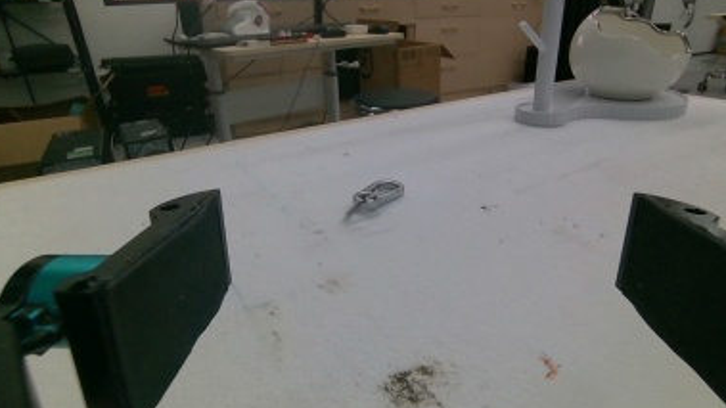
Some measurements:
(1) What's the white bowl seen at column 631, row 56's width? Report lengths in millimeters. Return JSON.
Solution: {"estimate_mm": 127}
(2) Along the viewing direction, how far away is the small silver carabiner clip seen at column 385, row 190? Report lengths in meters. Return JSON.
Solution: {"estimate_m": 0.305}
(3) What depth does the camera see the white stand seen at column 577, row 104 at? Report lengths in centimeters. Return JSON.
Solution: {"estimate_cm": 49.8}
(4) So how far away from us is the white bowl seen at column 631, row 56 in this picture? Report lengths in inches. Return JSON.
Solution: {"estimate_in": 18.7}
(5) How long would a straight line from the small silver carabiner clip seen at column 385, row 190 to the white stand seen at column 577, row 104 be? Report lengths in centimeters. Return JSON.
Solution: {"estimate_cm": 32.0}
